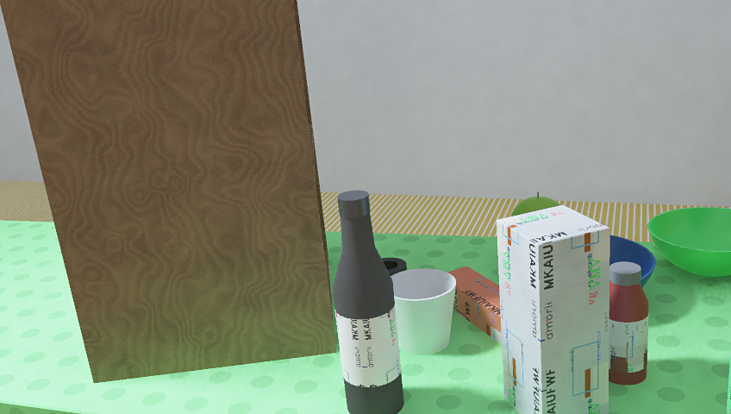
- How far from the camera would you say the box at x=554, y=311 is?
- About 685 mm
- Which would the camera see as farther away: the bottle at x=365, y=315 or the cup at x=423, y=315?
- The cup
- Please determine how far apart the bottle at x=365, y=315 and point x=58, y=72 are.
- About 398 mm
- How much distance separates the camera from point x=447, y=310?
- About 872 mm
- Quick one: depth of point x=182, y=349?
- About 893 mm
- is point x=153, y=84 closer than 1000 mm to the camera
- Yep
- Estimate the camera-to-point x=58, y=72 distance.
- About 781 mm
